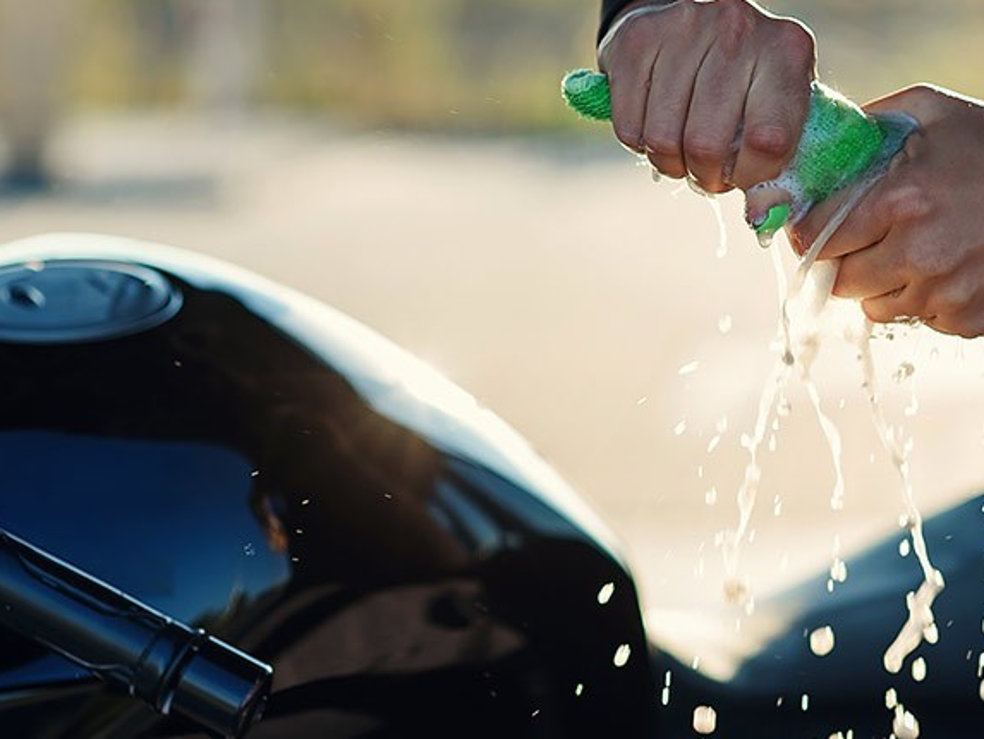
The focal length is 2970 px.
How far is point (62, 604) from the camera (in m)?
0.95
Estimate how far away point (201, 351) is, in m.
1.13
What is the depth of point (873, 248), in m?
1.00
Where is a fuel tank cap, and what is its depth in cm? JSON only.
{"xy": [59, 303], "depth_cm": 111.8}
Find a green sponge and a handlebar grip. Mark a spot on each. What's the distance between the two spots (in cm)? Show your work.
Green sponge: at (816, 148), depth: about 99.7 cm
Handlebar grip: at (86, 621), depth: about 95.3 cm
Gap across the image: about 28.1 cm
Depth gap = 99.7 - 95.3 = 4.4 cm
Straight-line distance = sqrt(gap across the image^2 + depth gap^2) = sqrt(28.1^2 + 4.4^2) = 28.4 cm
